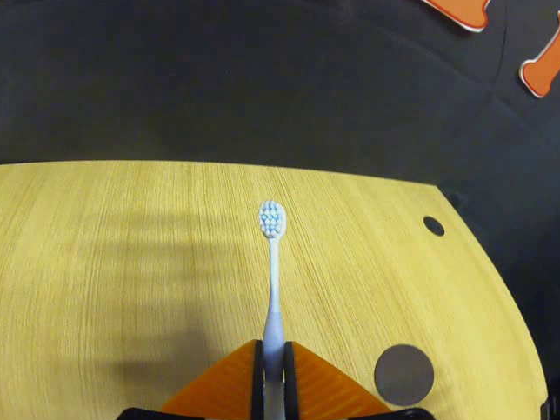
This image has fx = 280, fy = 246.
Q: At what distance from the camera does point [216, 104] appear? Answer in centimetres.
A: Somewhere near 33.5 centimetres.
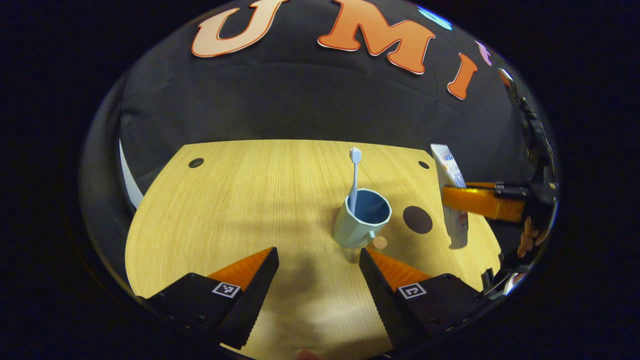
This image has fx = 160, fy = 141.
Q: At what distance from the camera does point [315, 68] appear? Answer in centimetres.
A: Somewhere near 34.8 centimetres.
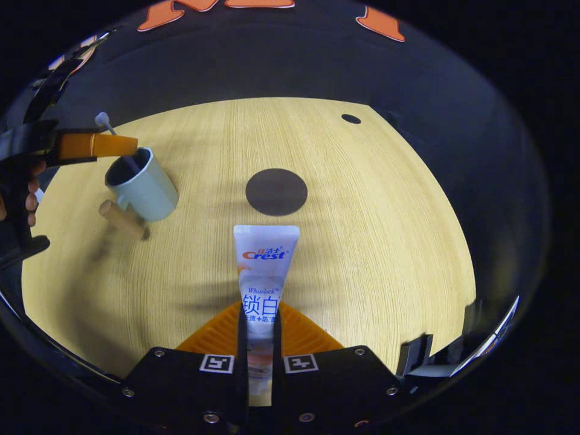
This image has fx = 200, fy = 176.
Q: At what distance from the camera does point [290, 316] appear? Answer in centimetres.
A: Somewhere near 11.7 centimetres.
